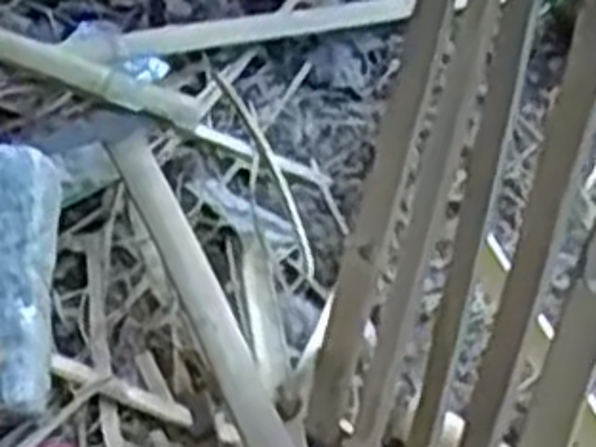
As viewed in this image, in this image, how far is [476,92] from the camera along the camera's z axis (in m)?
0.796

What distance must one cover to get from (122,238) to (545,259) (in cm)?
43.6

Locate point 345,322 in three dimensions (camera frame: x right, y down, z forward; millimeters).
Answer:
(34, 70, 918)

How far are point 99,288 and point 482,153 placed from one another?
38.4 cm

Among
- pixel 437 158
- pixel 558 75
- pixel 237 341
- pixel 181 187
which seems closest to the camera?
pixel 558 75

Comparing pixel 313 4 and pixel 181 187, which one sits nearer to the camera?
pixel 181 187

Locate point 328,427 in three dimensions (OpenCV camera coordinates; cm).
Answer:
(2.2, 14.9, 94.1)

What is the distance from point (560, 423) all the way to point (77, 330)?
1.332 ft

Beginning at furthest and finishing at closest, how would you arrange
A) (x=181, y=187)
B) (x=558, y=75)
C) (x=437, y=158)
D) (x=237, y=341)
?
(x=181, y=187) > (x=237, y=341) > (x=437, y=158) > (x=558, y=75)

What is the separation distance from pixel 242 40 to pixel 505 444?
0.559 meters

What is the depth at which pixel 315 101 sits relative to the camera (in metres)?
1.237

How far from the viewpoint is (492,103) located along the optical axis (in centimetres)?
79.1

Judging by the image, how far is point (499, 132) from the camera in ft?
2.601

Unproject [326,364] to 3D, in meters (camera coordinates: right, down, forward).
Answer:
(0.020, 0.102, 0.935)

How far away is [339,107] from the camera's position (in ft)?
4.065

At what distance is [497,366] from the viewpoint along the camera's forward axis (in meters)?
0.825

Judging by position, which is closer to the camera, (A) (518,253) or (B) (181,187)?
(A) (518,253)

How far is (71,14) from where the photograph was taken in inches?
50.52

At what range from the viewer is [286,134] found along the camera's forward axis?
1.204m

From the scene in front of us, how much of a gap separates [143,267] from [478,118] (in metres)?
0.374

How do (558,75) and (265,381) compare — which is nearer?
(558,75)

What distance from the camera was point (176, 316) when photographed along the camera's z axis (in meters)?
1.028

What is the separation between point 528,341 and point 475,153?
122 millimetres
